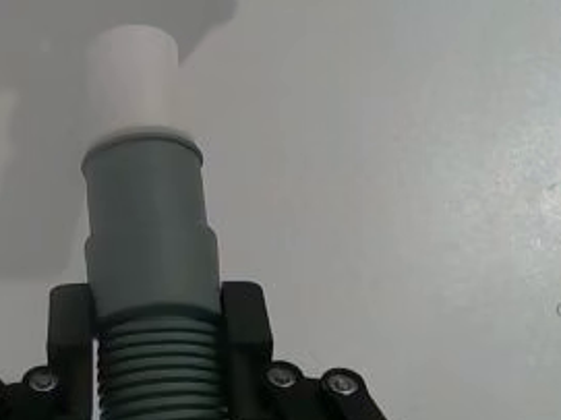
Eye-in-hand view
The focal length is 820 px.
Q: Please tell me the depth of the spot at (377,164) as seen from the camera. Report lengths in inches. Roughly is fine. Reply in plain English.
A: The depth of the spot at (377,164) is 12 inches.
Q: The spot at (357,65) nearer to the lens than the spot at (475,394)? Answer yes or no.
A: No.
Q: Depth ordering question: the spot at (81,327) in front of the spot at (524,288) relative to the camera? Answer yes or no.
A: Yes.
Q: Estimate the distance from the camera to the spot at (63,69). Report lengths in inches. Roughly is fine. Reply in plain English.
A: The spot at (63,69) has a depth from the camera of 12 inches.
